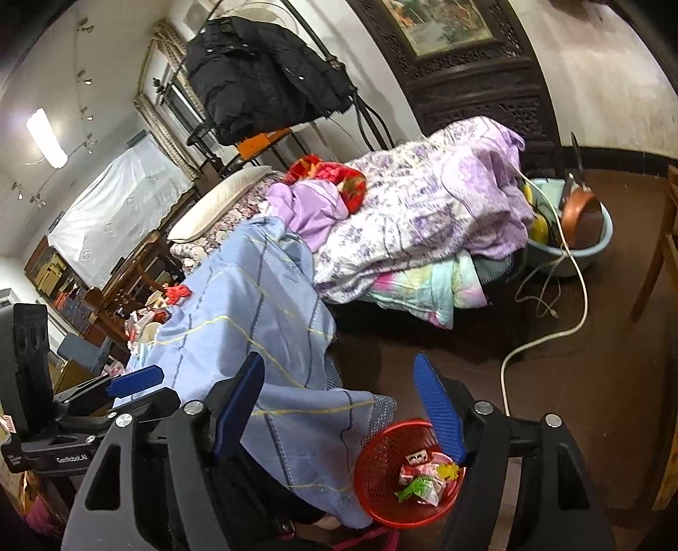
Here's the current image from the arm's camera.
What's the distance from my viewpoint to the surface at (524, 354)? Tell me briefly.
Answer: The camera is 0.530m from the surface at (524, 354).
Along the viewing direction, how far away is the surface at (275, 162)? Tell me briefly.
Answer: Around 1.797m.
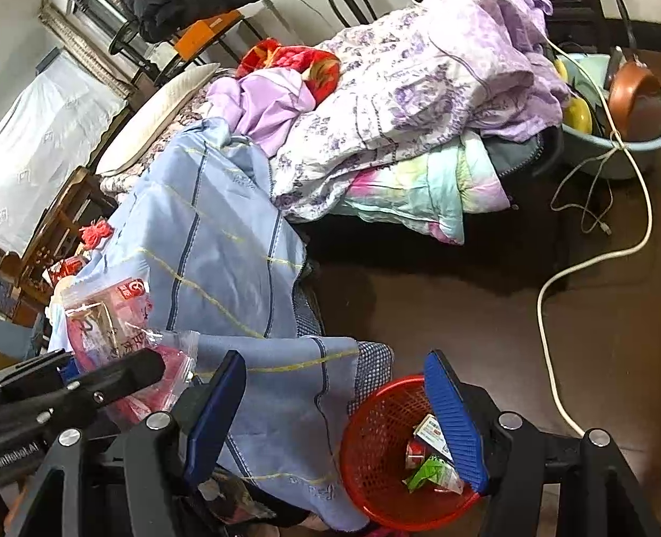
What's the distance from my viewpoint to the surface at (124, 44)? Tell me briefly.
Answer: The camera is 1.378m from the surface at (124, 44).
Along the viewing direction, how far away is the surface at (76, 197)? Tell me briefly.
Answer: Around 1.490m.
